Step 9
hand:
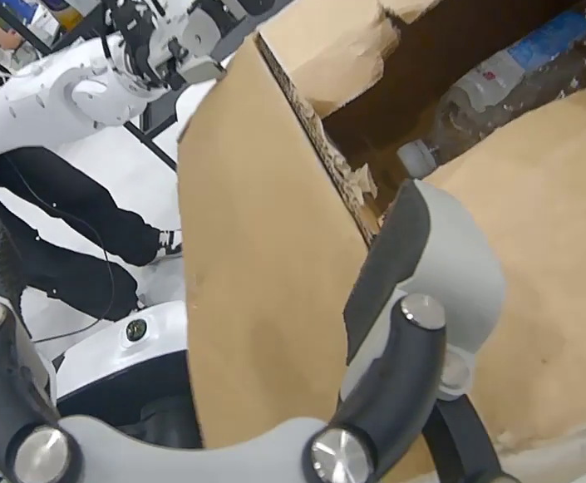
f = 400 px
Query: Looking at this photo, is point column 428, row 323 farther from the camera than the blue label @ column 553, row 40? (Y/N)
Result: N
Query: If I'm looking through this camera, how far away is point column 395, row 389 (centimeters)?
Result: 7.4
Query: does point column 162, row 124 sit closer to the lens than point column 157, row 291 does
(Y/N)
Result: Y
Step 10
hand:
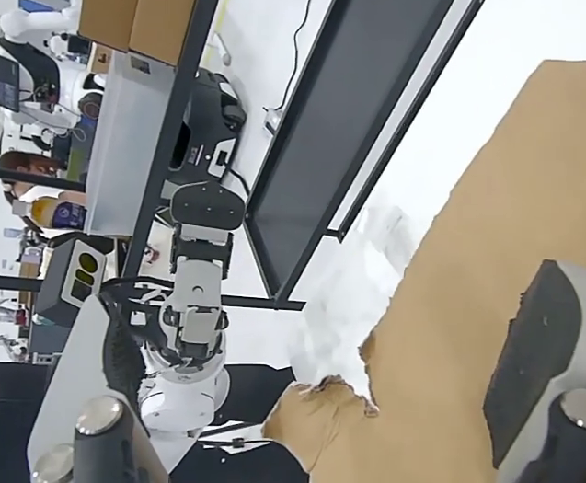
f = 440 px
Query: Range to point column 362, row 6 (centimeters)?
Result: 88.0
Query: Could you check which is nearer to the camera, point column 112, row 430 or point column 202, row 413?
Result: point column 112, row 430
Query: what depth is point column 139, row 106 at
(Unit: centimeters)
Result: 64.8
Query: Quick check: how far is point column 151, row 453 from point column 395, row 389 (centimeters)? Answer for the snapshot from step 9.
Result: 4.0
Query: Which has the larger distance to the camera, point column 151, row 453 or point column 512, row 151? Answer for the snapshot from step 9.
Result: point column 512, row 151
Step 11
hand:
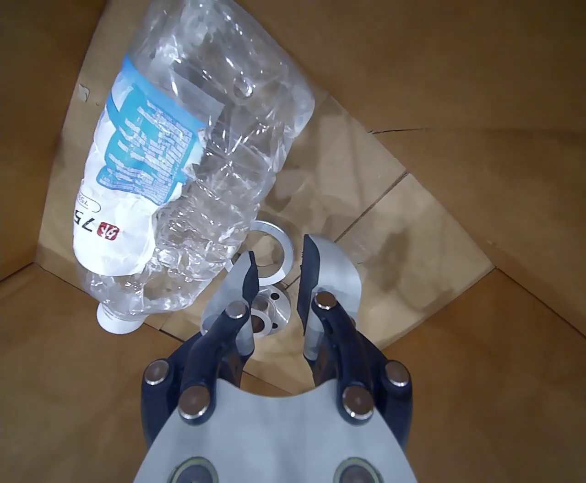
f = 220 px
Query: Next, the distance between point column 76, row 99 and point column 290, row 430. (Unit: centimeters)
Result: 18.9
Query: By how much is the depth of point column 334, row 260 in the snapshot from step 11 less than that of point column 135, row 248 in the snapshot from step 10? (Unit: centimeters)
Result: 67.7
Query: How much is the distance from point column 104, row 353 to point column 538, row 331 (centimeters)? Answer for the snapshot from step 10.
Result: 8.9
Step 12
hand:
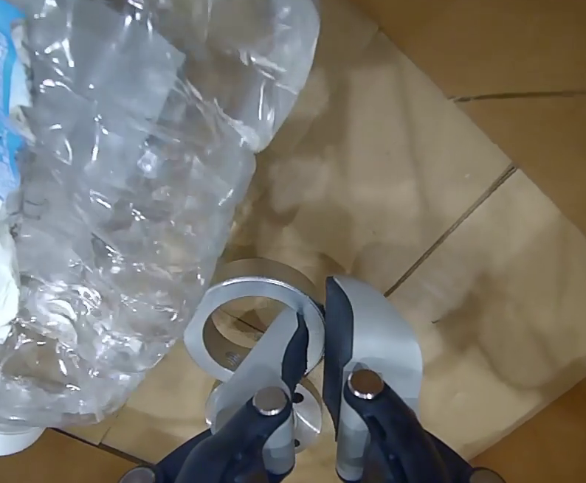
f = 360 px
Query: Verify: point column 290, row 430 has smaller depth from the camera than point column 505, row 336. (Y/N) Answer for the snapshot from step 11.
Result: Y
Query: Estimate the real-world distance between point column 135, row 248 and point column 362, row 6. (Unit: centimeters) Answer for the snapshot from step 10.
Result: 63.8
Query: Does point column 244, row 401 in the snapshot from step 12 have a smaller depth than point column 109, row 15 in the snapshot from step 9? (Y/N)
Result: Y
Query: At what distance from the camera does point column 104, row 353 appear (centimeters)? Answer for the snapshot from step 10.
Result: 9.9
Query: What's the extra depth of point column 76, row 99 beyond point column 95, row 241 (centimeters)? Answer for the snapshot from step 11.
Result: 3.1
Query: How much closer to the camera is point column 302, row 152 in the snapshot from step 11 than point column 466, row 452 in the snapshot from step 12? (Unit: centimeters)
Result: 4.4
